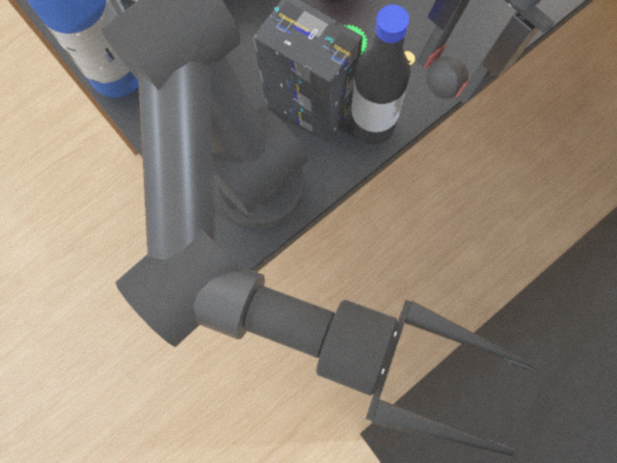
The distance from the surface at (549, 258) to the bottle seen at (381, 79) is 48 inches.
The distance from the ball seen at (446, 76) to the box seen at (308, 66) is 6 inches.
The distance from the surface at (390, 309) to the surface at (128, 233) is 31 inches.
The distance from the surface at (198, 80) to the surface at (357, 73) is 8 inches.
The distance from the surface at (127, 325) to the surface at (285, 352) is 18 inches.
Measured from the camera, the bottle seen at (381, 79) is 25 inches away.
